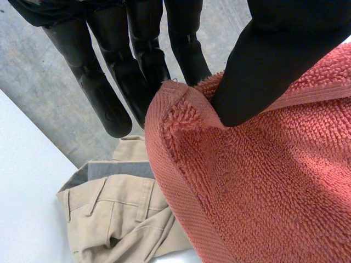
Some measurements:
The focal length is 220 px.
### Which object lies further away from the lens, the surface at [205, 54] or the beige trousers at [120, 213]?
The surface at [205, 54]

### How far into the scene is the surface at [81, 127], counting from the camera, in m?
0.565m

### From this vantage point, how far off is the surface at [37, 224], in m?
0.363m

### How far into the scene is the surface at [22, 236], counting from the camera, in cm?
33.1cm

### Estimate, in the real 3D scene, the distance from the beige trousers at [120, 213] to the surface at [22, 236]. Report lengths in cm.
19.0cm

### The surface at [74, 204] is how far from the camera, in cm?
36.1cm

